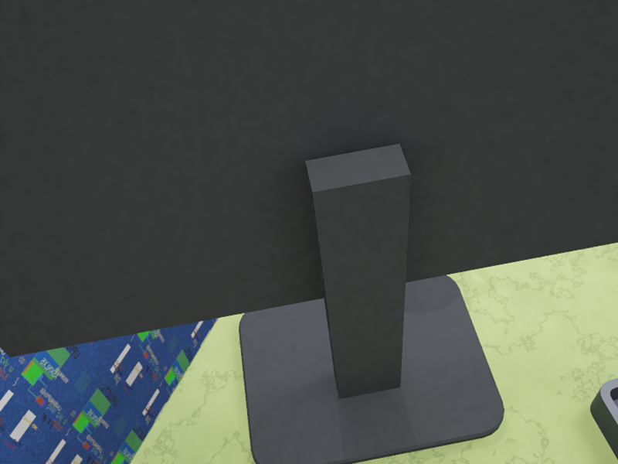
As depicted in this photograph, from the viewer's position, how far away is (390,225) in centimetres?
37.3

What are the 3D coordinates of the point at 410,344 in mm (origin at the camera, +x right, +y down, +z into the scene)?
(94, 104, 576)

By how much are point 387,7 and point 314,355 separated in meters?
0.36

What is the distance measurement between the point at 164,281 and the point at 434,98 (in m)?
0.21

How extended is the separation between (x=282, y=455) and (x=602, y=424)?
0.875 feet

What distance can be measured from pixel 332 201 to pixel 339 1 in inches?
4.27

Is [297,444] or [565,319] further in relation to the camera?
[565,319]

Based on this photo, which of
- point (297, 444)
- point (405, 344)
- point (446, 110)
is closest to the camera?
point (446, 110)

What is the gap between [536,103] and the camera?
0.35 meters

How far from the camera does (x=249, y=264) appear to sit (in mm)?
424

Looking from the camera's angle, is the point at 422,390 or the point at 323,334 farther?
the point at 323,334

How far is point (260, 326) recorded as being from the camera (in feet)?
1.98

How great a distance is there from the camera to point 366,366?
20.06 inches

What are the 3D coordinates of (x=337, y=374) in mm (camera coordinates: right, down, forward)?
(24, 117, 512)

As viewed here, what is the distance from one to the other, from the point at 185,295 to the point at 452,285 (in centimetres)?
28.6

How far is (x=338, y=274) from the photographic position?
1.323 feet

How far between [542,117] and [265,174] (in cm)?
16.4

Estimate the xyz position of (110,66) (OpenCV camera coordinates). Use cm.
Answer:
(-9.3, -7.7, 29.1)

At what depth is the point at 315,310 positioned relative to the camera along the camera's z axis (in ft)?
2.00

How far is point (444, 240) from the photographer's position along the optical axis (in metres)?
0.44

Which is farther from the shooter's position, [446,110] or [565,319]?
[565,319]

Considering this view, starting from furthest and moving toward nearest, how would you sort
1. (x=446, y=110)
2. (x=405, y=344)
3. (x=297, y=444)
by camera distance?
(x=405, y=344) > (x=297, y=444) > (x=446, y=110)

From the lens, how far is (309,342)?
1.924ft
